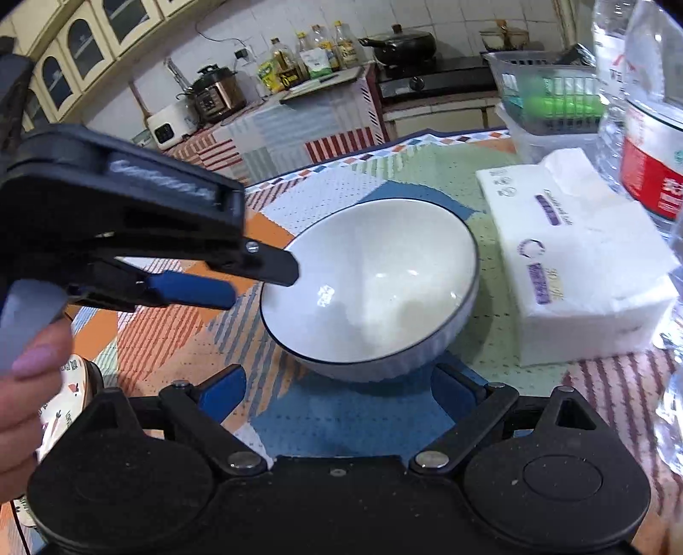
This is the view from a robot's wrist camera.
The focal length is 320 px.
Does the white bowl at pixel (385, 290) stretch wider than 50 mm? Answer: yes
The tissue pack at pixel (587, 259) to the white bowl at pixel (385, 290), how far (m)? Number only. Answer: 0.117
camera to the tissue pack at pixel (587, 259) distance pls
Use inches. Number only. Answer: 4.6
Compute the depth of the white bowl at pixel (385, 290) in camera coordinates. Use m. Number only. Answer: 0.190
